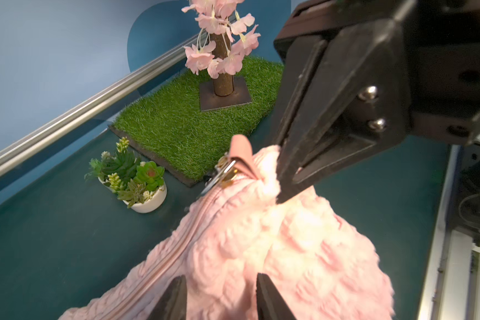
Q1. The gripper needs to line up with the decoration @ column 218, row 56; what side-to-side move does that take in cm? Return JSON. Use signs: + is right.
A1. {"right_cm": -0.5}

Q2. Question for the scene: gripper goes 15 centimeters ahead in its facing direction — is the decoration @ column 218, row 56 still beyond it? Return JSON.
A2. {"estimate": true}

